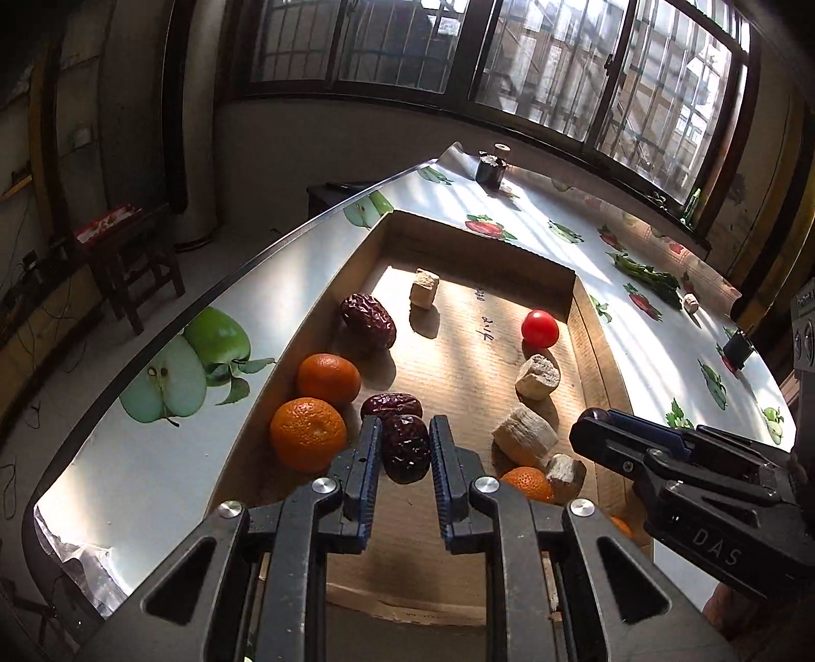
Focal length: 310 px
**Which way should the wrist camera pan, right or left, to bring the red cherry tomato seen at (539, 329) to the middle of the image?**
right

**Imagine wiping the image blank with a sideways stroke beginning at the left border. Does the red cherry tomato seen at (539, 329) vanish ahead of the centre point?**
no

